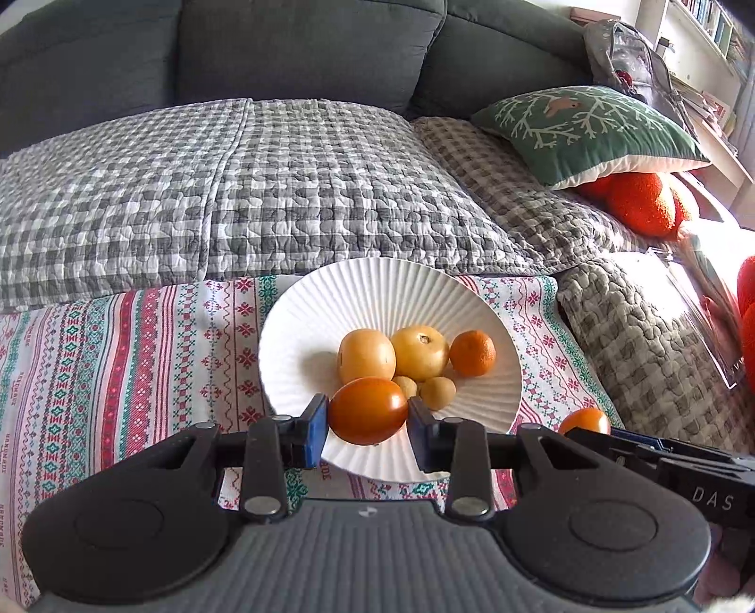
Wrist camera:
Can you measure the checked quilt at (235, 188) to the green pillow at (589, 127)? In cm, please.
Approximately 50.7 cm

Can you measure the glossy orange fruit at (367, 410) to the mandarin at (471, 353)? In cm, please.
Approximately 15.0 cm

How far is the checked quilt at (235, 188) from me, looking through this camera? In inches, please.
Approximately 14.0 in

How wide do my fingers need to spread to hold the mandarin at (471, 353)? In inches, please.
Approximately 1.5 in

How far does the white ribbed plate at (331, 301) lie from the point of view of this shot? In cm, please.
Approximately 31.1 cm

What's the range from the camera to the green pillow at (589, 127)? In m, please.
Approximately 0.392 m

